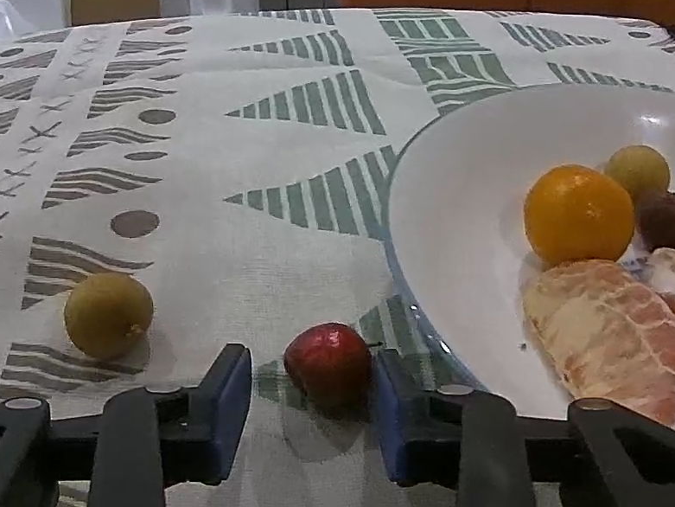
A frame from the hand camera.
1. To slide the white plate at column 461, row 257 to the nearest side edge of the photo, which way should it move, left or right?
right
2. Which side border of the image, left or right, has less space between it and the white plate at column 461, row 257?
right
